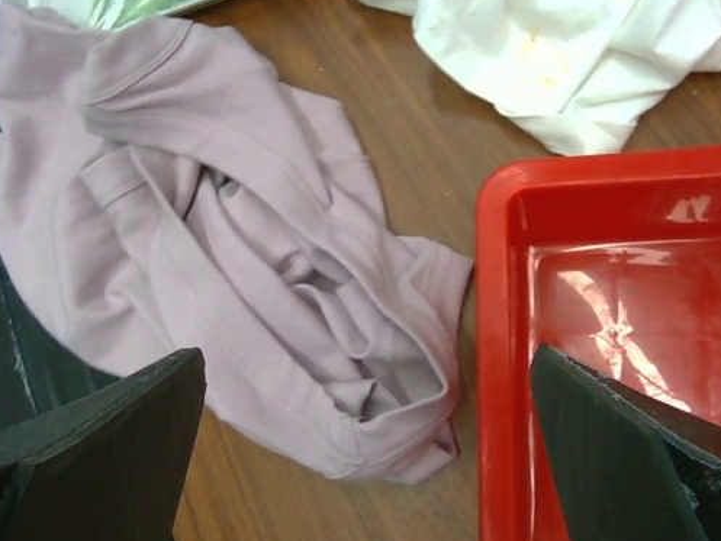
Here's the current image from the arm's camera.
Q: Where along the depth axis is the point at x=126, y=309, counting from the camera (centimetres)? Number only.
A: 34.4
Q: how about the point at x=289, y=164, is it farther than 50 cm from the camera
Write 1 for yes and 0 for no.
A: 0
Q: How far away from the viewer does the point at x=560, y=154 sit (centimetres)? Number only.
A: 29.9
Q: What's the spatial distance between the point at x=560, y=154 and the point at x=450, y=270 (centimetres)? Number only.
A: 8.4
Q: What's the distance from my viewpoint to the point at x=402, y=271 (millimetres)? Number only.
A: 297
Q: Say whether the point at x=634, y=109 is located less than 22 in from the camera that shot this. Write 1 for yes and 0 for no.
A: 1
